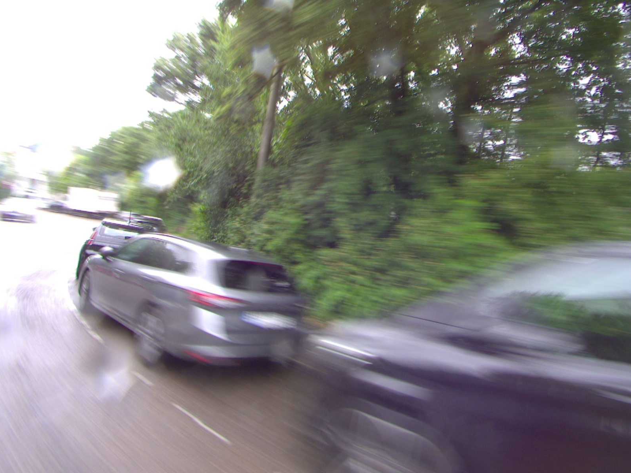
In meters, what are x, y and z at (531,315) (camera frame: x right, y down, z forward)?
(1.22, 0.43, 2.12)

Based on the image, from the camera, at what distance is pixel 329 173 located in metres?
8.96

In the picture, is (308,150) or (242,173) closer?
(308,150)

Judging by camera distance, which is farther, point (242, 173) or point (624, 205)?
point (242, 173)

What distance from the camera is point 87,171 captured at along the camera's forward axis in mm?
71366

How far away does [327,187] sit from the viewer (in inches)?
317

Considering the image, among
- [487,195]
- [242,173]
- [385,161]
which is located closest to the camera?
[487,195]

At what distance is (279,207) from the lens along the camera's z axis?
413 inches

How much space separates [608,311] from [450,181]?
7.31 meters

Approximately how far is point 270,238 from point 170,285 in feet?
17.6

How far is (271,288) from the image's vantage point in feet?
14.7

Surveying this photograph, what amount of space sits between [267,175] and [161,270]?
576cm

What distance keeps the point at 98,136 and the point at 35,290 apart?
7404 centimetres

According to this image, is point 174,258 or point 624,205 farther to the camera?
point 624,205

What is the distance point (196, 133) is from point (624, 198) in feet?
35.4

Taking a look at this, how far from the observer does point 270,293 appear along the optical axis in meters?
4.41

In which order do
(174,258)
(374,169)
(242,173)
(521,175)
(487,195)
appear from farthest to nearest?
(242,173), (374,169), (487,195), (521,175), (174,258)

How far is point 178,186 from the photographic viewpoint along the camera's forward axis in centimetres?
1481

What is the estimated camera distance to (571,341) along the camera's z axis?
11.0 ft

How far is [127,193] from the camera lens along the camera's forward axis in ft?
161

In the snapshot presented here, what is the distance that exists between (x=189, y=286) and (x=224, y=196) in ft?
32.1

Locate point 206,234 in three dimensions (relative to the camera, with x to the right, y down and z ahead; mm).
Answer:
(-4181, -74, 15326)

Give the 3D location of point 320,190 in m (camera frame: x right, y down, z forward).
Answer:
(0.10, -0.89, 7.99)
